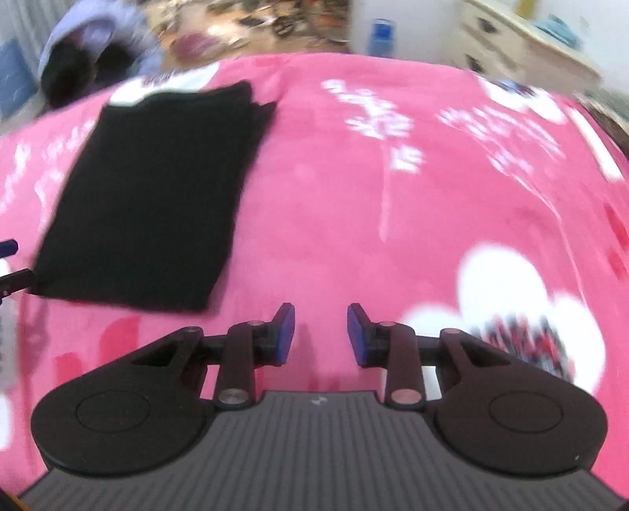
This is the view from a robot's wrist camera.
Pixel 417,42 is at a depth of 102.9 cm.
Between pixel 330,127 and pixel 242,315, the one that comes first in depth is pixel 242,315.
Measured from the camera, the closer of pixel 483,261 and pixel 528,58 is pixel 483,261.
